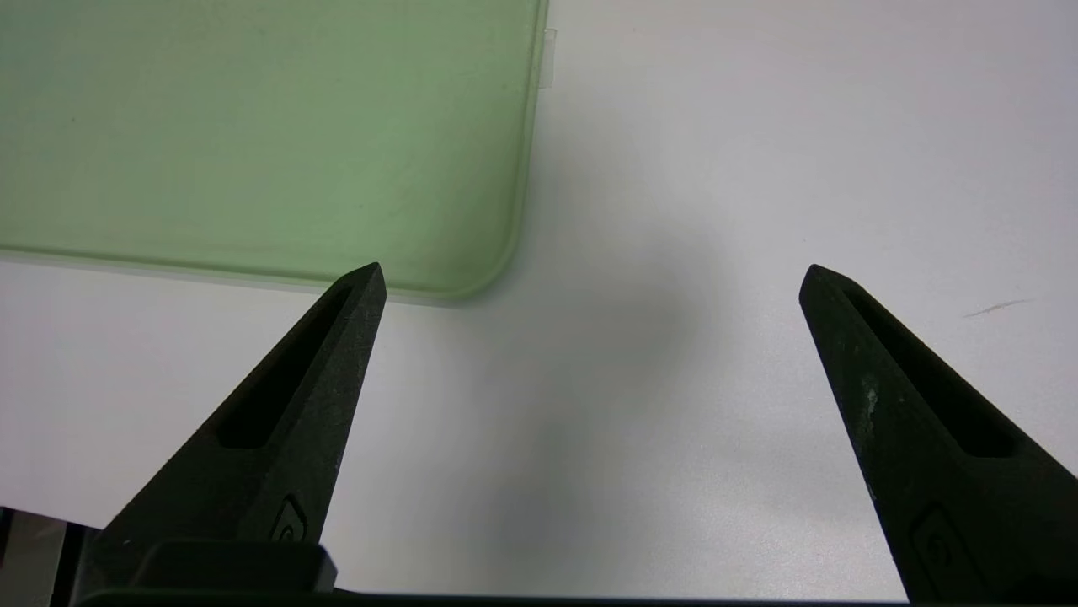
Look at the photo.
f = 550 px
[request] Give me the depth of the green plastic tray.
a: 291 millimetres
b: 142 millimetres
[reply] a
